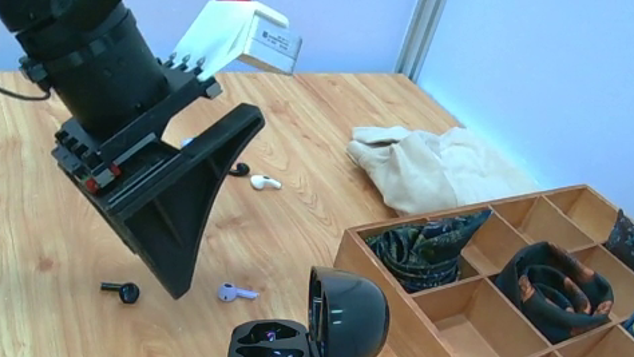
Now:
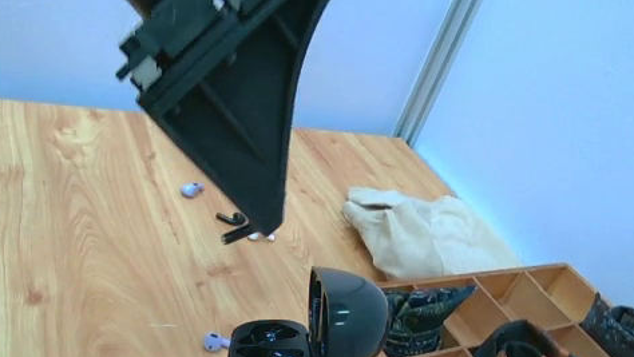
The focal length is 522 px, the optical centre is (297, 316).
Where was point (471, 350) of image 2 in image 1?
[491, 278]
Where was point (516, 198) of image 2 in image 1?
[529, 123]
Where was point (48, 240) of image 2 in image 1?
[53, 206]
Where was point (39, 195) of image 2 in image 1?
[39, 164]
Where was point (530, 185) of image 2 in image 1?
[542, 107]
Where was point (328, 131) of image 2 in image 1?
[326, 74]
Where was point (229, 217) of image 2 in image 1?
[233, 168]
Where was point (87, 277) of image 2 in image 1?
[95, 239]
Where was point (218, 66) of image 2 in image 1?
moved
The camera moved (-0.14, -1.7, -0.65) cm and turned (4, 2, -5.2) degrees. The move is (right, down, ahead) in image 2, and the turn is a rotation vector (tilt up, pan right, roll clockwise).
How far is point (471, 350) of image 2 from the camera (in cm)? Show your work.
In image 1: (491, 278)
Lens distortion: small
Corrected for the turn = (491, 278) rotated by (-4, -2, 5.2) degrees = (471, 331)
Disparity in y = 331 - 350 = -19 px
Pixels from centre = 331 - 316 = 15 px
Depth = (focal length * move down - pixels from centre * move ahead) / disparity = (522 * (-1.7) - 15 * (-0.65)) / (-19) = (-887.4 - (-9.75)) / (-19) = -877.65 / (-19) = 46.2 cm
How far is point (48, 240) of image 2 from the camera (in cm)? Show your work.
In image 1: (53, 206)
Lens distortion: small
Corrected for the turn = (53, 206) rotated by (-4, -2, 5.2) degrees = (43, 220)
Disparity in y = 220 - 240 = -20 px
Pixels from centre = 220 - 316 = -96 px
Depth = (focal length * move down - pixels from centre * move ahead) / disparity = (522 * (-1.7) - (-96) * (-0.65)) / (-20) = (-887.4 - 62.4) / (-20) = -949.8 / (-20) = 47.5 cm
